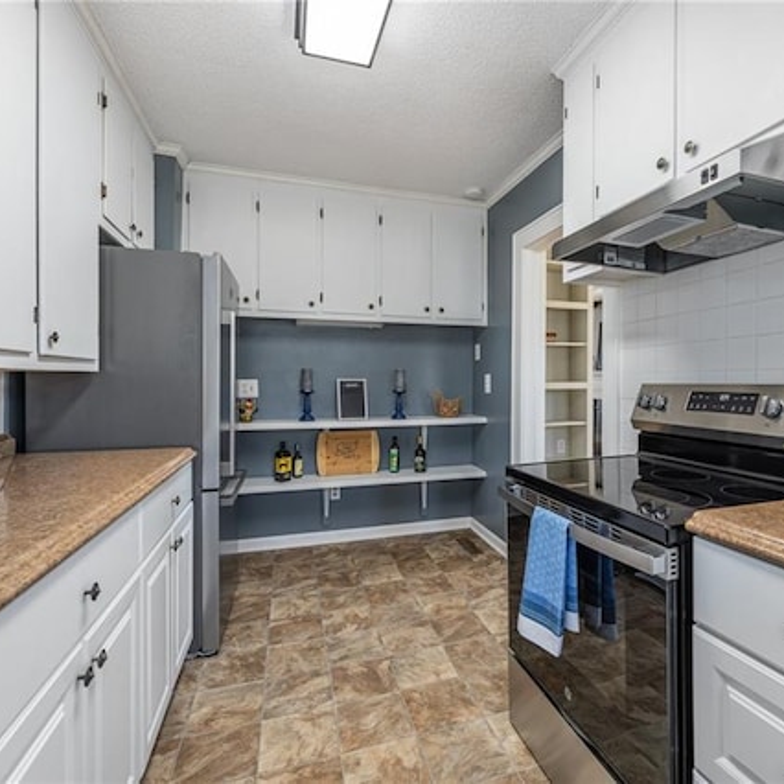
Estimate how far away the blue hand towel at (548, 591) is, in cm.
128.8
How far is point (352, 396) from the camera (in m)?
3.533
